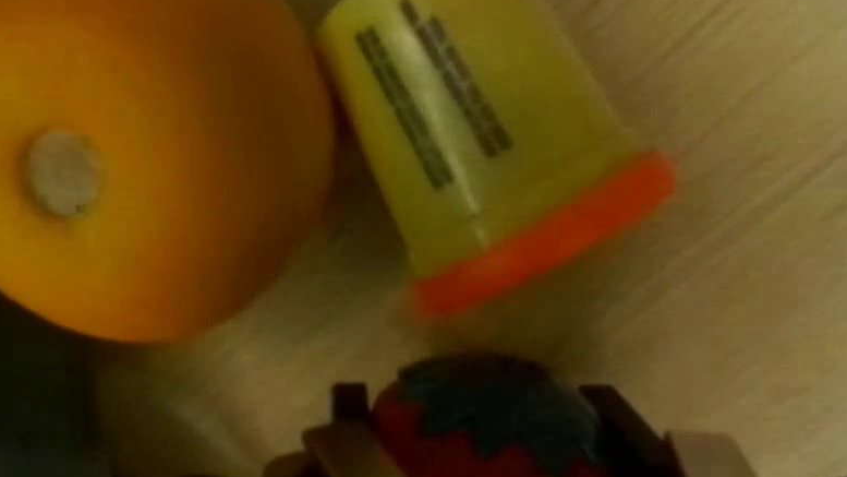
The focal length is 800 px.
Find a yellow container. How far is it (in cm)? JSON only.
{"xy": [518, 174], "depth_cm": 12.4}
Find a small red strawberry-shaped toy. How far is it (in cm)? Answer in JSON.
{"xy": [484, 428], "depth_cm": 14.0}
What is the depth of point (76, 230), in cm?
12.8
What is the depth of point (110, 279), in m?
0.131
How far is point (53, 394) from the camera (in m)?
0.179
